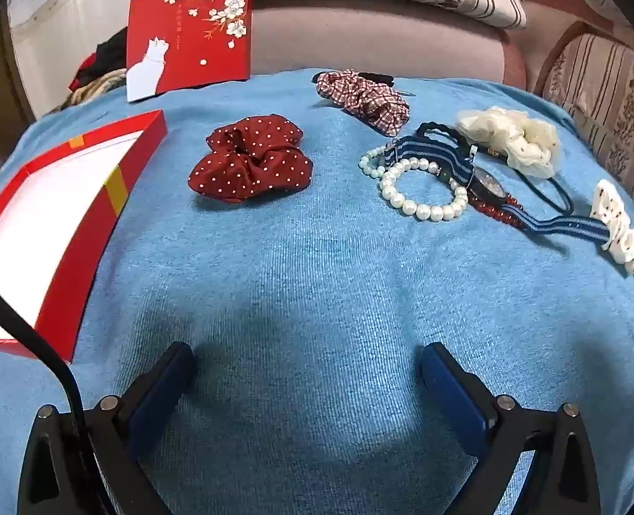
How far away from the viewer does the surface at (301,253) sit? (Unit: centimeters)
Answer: Maybe 13.5cm.
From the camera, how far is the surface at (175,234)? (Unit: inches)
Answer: Close to 5.6in.
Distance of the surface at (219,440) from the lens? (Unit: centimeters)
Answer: Estimated at 7.8cm.
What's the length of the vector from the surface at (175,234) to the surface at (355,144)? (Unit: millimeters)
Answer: About 149mm apart.
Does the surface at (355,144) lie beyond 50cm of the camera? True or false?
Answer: false
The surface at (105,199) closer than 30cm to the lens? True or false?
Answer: true
